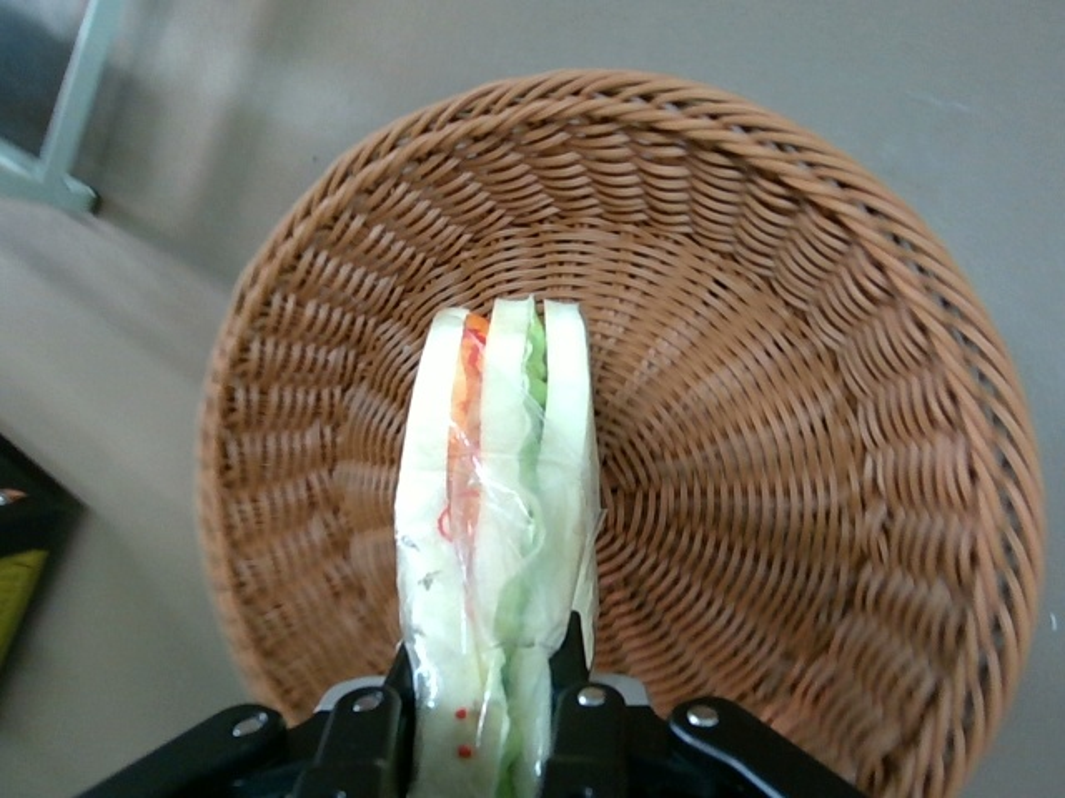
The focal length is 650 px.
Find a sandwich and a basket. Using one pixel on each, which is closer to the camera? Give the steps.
Sandwich: at (496, 517), depth ≈ 13.3 cm
Basket: at (799, 433), depth ≈ 23.6 cm
Comparison: 13.3 < 23.6
Closer: sandwich
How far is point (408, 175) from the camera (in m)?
0.234
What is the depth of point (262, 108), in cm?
31.0
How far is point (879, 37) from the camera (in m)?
0.234
